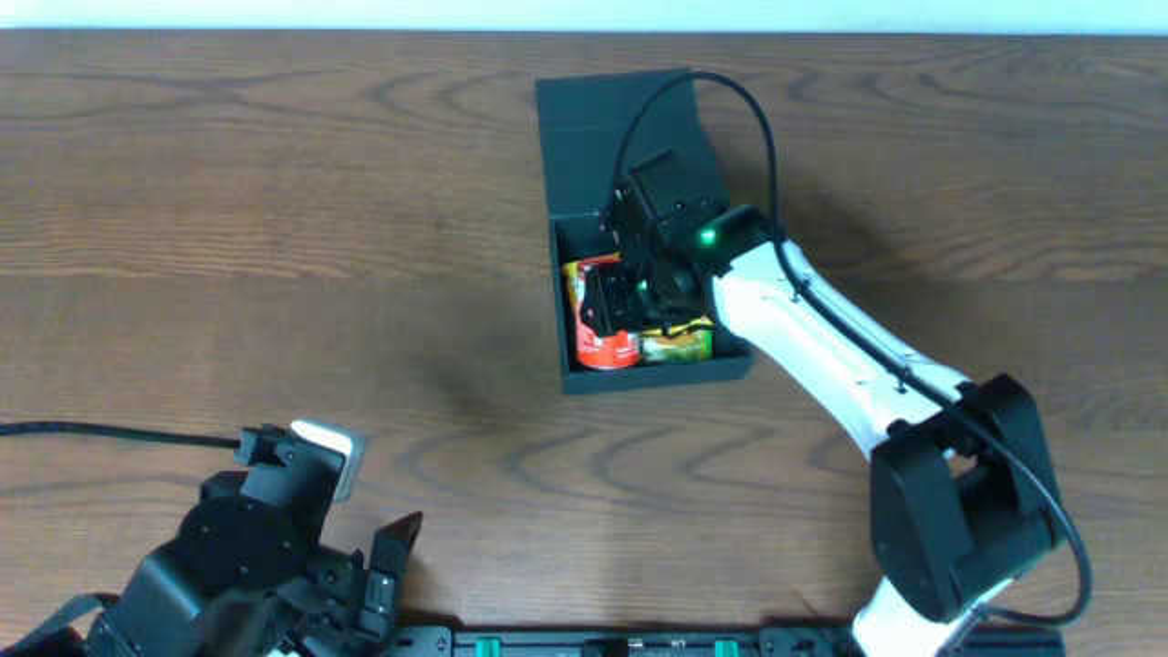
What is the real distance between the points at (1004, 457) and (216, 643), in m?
0.43
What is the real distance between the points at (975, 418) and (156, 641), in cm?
43.6
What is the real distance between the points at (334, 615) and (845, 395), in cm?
33.2
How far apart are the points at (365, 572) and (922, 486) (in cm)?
31.6
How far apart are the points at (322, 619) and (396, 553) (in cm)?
5.9
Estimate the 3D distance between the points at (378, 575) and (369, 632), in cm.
4.3
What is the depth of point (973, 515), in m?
0.47
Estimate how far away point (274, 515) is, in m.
0.41
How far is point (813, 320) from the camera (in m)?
0.53
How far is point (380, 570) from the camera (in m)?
0.51
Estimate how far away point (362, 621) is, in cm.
51.9
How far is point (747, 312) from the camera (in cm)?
56.8
